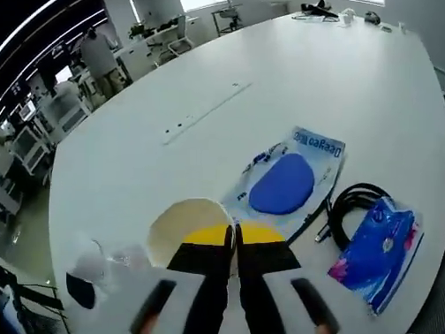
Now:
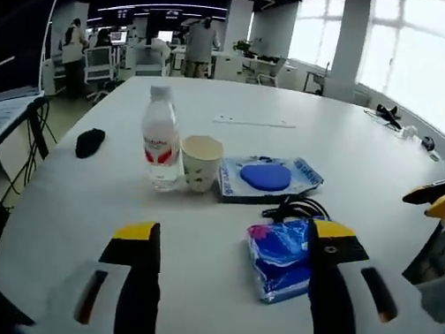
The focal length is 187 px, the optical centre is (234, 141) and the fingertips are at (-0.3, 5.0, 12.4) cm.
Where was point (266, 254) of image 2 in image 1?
[371, 285]
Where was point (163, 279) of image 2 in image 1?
out of view
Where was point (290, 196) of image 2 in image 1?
[329, 194]
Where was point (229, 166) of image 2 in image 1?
[233, 209]
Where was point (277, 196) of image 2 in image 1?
[317, 206]
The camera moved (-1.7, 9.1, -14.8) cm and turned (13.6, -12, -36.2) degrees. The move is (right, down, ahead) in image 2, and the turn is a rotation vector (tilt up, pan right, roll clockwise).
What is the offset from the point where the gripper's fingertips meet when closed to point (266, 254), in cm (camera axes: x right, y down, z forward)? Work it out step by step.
In image 1: (371, 285)
Lens distortion: too large to triangulate
Estimated depth ≈ 19.3 cm
Right of the camera ≈ 3.8 cm
Down from the camera ≈ 13.7 cm
From the fingertips = (right, down, depth) − fingertips = (3.8, 13.7, 19.3) − (-0.3, 5.0, 12.4) = (4.1, 8.7, 6.9) cm
Between the fingers? no
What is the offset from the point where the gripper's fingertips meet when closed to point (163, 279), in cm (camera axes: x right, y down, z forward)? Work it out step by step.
In image 1: out of view, so can't triangulate
Estimated depth ≈ 16.6 cm
Right of the camera ≈ -8.5 cm
Down from the camera ≈ 16.5 cm
From the fingertips = (right, down, depth) − fingertips = (-8.5, 16.5, 16.6) − (-0.3, 5.0, 12.4) = (-8.2, 11.5, 4.2) cm
Between the fingers? no
